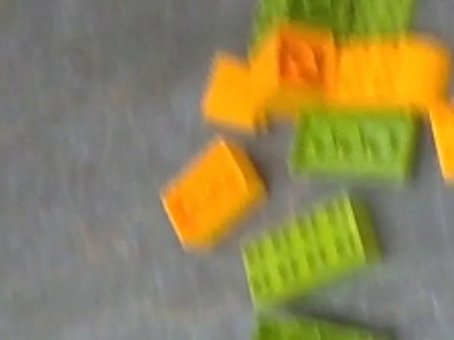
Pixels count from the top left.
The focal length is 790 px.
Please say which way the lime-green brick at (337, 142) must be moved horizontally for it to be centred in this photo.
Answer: left
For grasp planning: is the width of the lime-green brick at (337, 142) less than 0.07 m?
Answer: yes
